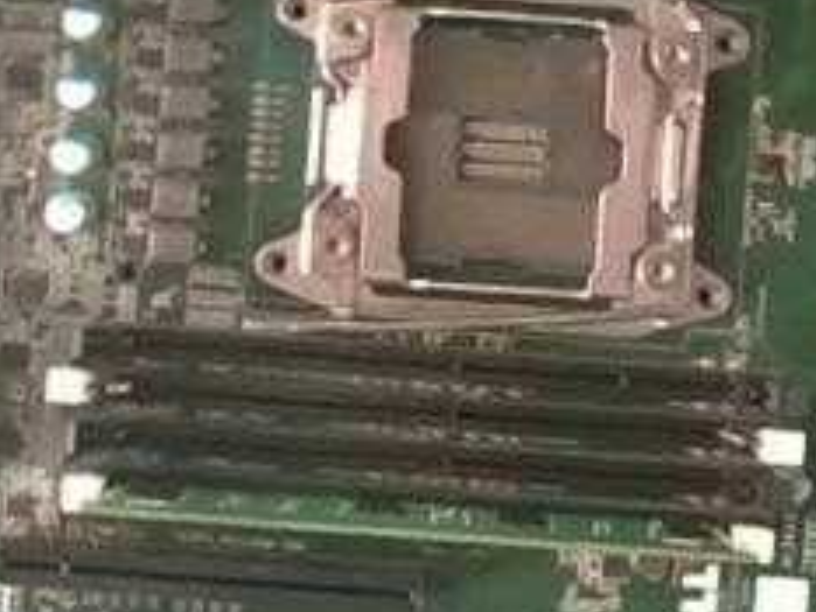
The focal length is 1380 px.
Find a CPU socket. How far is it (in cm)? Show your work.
Pixel: (509, 124)
Edge pixels: (312, 136), (697, 155)
Apparent size = sqrt((697 - 312)**2 + (155 - 136)**2) = 385 px
Actual size ~ 8.3 cm
Depth = focal length * actual size / apparent size = 1380 * 8.3 / 385 = 29.8 cm
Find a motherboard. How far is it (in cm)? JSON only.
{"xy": [415, 169], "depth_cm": 29.9}
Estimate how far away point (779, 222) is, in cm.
30.3
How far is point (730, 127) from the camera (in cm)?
30.3
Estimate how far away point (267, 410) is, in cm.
29.7
